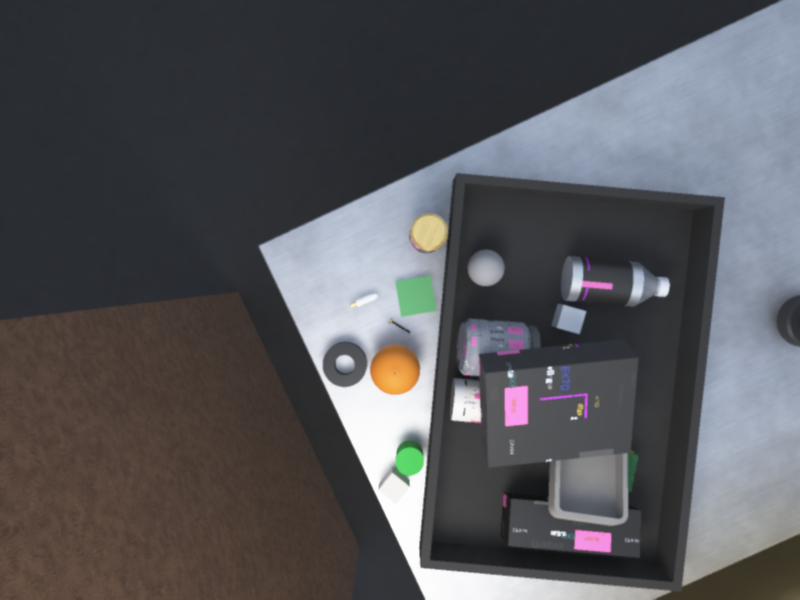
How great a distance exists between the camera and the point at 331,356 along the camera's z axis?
104.0 cm

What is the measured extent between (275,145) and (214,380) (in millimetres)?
782

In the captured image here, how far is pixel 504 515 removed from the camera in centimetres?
103.5

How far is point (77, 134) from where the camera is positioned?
1.857 m

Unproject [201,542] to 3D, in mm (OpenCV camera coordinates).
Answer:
(-301, 367, 993)

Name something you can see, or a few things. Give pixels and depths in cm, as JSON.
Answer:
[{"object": "block", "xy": [394, 485], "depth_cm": 103.1}, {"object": "bottle", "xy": [609, 282], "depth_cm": 98.2}]

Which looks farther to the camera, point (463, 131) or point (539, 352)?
point (463, 131)

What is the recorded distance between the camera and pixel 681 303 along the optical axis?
3.451ft

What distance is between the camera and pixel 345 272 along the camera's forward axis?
1.054m

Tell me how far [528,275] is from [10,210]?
1562 millimetres

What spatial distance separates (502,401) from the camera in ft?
2.995

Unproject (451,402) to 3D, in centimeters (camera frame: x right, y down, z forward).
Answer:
(8.2, 16.2, 103.9)

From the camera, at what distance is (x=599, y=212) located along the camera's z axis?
104.6cm

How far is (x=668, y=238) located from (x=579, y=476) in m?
0.402

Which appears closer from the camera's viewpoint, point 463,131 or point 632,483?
point 632,483

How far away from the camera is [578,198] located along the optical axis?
102.9 cm

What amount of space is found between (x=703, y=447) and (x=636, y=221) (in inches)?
15.08
